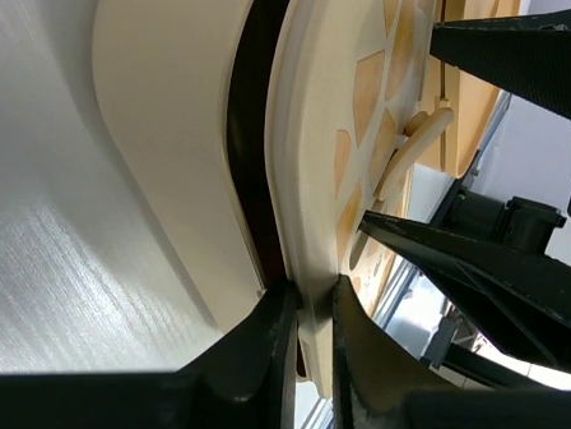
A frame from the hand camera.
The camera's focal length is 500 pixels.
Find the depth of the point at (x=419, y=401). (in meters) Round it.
Depth: 0.03 meters.
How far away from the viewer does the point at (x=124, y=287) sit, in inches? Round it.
Maybe 6 inches.
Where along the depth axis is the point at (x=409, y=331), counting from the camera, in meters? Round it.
Somewhere near 0.74 meters.
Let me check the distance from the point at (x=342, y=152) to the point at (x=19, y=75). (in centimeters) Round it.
It comes to 7 centimeters.
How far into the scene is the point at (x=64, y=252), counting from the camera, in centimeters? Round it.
Depth: 13 centimeters.
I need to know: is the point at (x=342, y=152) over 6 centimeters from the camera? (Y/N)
Y
